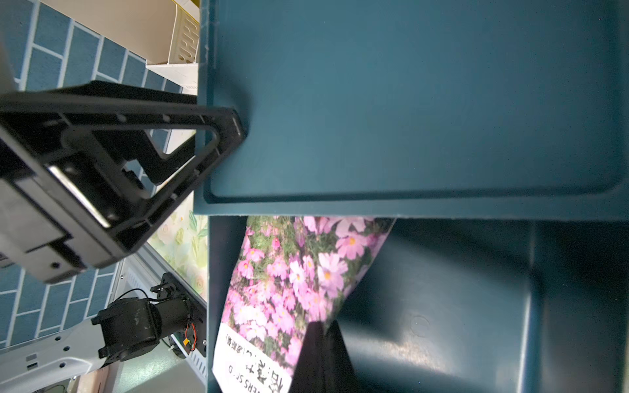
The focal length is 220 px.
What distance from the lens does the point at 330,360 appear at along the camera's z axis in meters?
0.07

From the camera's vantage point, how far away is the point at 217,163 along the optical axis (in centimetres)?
11.7

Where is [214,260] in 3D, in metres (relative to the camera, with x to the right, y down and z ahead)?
(-0.069, 0.036, 0.148)

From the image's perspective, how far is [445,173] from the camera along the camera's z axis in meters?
0.08

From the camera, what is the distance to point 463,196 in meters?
0.07

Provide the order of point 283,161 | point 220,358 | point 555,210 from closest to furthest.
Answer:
point 555,210 → point 283,161 → point 220,358

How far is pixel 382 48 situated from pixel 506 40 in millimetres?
40

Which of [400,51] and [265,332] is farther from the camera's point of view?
[265,332]

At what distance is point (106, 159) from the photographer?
0.312 ft

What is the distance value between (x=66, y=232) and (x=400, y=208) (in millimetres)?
135

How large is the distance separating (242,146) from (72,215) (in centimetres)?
7.3

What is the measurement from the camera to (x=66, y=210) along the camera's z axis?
0.284 ft

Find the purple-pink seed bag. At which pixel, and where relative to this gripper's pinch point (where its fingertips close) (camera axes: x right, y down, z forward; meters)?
(289, 272), offset (-0.015, -0.017, 0.019)

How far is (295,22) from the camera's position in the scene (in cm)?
10.8

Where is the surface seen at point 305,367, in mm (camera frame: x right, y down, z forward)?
(-4, 47, 68)

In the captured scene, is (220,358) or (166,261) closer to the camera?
(220,358)

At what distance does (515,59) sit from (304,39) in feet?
0.27

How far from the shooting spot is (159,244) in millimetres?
540
